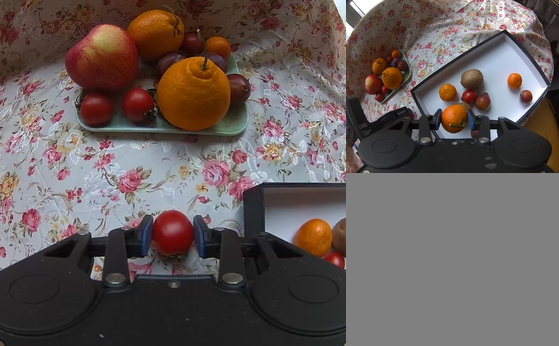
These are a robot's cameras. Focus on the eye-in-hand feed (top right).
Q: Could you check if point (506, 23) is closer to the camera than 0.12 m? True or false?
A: False
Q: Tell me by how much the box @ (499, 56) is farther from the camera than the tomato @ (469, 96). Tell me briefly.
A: About 0.038 m.
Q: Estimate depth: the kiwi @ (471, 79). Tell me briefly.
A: Roughly 0.214 m from the viewpoint.
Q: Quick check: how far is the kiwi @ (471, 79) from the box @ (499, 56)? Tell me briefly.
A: Somewhere around 0.129 m.
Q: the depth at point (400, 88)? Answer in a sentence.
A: That's 0.295 m.
